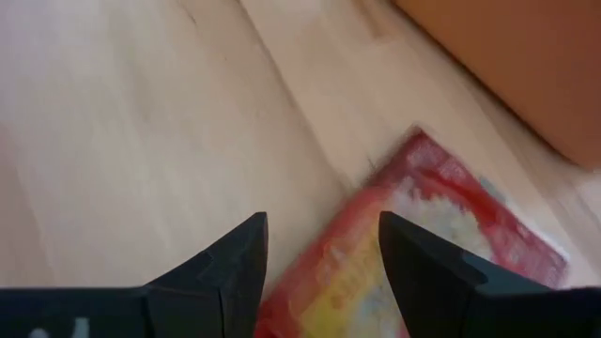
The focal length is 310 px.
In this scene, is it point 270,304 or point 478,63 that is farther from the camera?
point 478,63

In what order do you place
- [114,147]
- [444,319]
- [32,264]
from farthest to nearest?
[114,147], [32,264], [444,319]

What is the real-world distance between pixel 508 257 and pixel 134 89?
19.3 centimetres

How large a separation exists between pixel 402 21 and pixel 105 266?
21.6 cm

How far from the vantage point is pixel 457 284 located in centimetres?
6.3

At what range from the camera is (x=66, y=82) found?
0.459ft

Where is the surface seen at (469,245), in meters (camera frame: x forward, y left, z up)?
(0.137, -0.077, -0.034)

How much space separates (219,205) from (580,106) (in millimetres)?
192

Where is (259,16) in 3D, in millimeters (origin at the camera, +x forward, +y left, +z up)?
(177, 23, 90)

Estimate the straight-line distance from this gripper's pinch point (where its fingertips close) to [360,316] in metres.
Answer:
0.040

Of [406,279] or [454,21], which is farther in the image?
[454,21]

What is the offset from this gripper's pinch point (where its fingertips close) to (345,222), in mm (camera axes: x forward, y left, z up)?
(24, -10, -4)

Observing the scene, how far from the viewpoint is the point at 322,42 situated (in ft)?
0.592

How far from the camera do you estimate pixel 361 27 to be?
0.628 feet

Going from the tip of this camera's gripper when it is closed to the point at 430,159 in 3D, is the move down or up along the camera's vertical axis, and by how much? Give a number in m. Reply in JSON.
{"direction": "up", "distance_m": 0.024}

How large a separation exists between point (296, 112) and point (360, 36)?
0.236 feet

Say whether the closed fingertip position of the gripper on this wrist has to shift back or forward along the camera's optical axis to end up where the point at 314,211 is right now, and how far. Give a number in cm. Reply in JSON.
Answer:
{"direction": "forward", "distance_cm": 3.4}

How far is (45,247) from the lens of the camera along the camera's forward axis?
0.115 meters

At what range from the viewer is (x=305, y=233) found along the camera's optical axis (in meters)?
0.138

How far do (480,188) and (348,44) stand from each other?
4.31 inches

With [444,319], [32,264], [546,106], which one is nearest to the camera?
[444,319]

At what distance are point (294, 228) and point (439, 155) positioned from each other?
8.2 cm

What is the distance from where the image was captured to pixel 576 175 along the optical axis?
0.613ft

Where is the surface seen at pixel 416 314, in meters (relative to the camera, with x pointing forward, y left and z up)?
(0.080, -0.031, -0.038)

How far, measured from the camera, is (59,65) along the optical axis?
0.142 metres

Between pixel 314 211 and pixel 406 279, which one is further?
pixel 314 211

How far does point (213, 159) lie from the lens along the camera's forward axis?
5.57 inches
